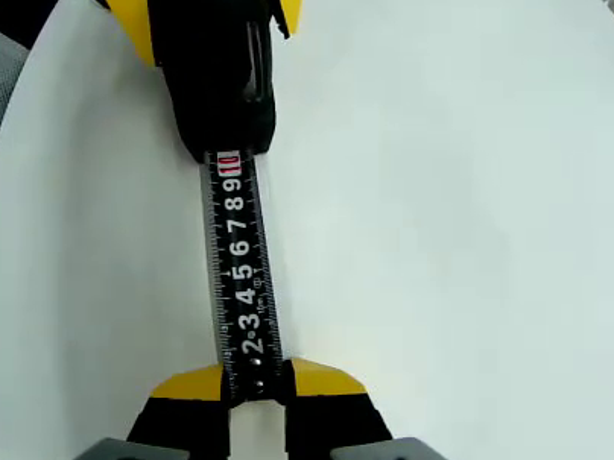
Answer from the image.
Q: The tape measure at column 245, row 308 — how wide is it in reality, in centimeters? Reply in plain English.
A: To fit around the tape measure at column 245, row 308, the fingers should spread 2.4 centimeters.
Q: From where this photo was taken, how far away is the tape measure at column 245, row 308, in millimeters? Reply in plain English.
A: The distance between the lens and the tape measure at column 245, row 308 is 121 millimeters.
